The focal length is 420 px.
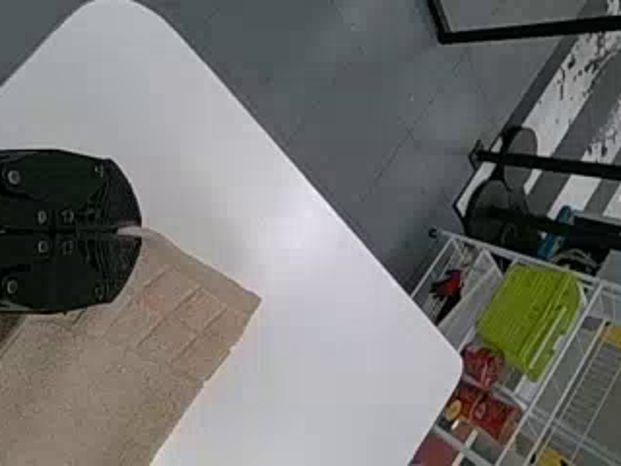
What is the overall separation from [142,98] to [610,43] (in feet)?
9.934

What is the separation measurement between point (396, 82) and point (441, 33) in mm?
251

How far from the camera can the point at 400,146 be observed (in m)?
1.614

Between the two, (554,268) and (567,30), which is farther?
(554,268)

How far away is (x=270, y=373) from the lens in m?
0.361

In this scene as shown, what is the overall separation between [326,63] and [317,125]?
0.190m

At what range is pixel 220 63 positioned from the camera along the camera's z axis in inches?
43.31

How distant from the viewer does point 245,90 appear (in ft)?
3.820

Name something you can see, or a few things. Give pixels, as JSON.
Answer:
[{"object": "towel", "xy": [103, 360]}]

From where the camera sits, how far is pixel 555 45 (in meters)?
2.117

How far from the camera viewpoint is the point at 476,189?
6.568ft

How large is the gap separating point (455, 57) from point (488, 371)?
117.6 cm

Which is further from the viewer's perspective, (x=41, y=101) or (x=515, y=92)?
(x=515, y=92)

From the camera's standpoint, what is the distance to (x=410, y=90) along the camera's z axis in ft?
5.141

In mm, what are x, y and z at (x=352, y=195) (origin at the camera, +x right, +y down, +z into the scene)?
(147, -136, 1525)

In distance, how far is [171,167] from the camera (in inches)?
10.14

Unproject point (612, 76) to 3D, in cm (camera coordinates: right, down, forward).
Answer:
(179.1, -93.1, 260.2)

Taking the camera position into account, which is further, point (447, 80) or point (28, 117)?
point (447, 80)
